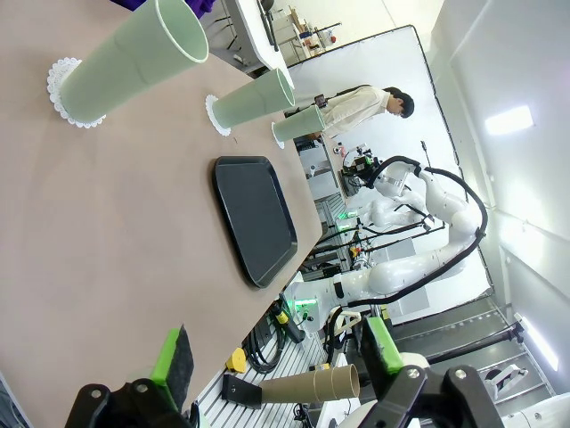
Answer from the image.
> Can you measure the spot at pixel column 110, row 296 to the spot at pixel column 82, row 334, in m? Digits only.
0.055
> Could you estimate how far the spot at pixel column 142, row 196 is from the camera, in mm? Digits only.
380
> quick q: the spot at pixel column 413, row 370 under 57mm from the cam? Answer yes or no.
No.
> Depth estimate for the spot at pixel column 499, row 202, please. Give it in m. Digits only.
3.836
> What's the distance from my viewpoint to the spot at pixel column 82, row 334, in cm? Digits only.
23.6
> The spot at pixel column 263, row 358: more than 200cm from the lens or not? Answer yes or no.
No.
